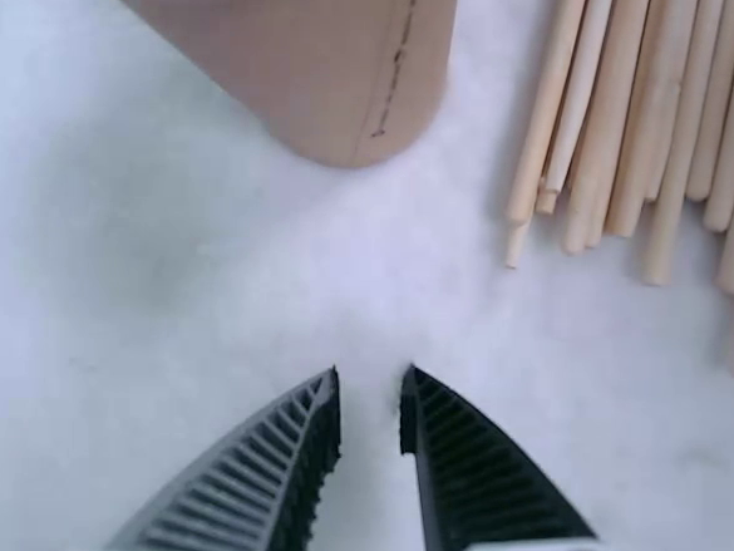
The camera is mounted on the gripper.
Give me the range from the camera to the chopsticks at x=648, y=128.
The chopsticks at x=648, y=128 sits about 0.136 m away.
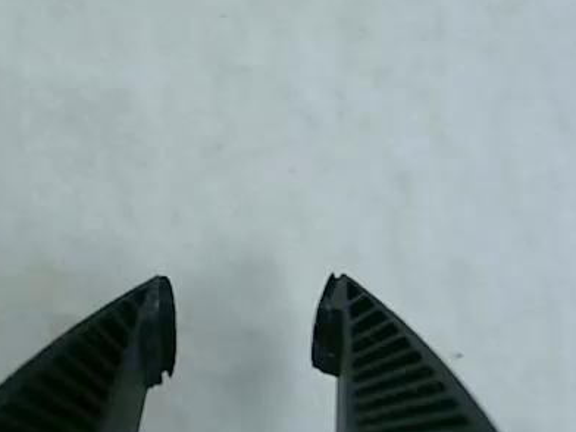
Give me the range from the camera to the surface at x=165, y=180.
The surface at x=165, y=180 sits about 0.211 m away.
